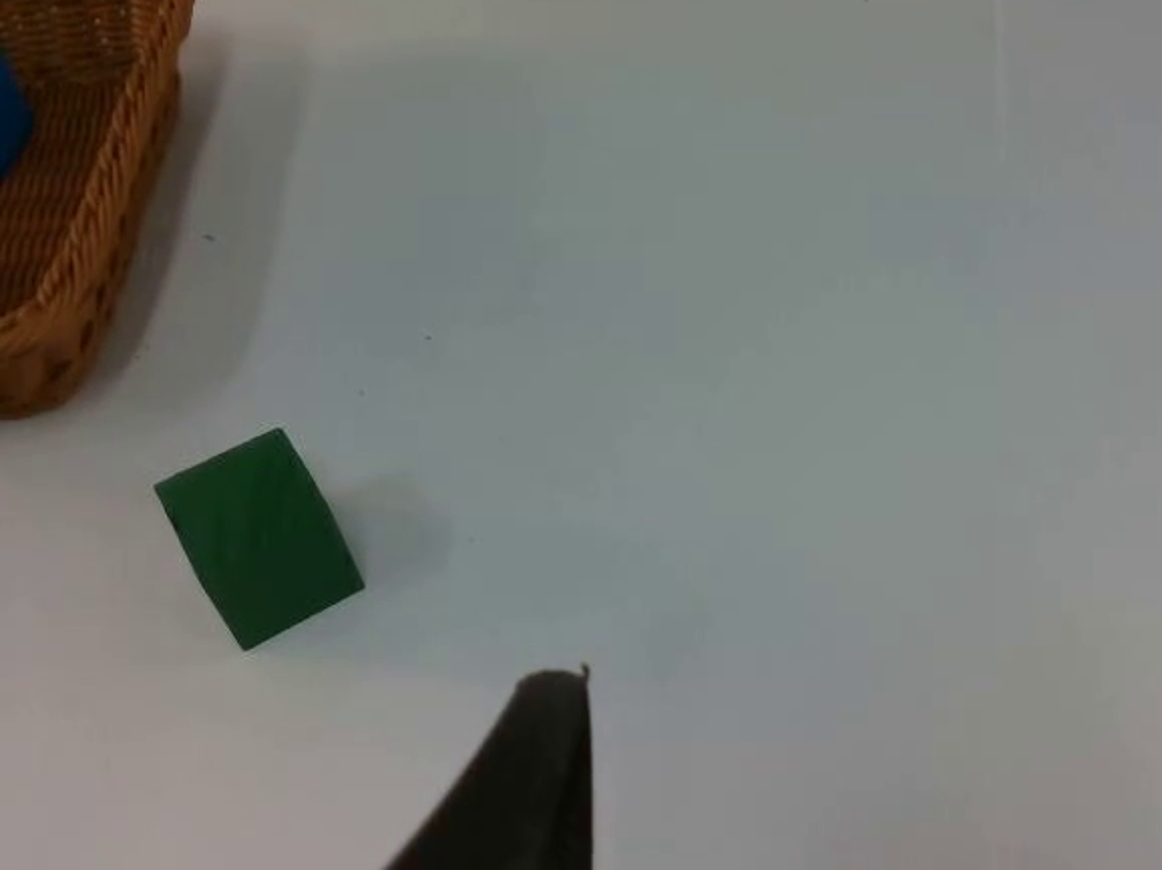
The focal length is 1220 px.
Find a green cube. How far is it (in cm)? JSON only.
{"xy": [252, 519], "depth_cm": 42.9}
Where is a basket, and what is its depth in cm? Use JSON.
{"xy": [91, 27], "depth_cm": 66.5}
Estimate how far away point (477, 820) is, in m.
0.087
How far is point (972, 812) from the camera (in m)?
0.398
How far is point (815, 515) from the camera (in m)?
0.476
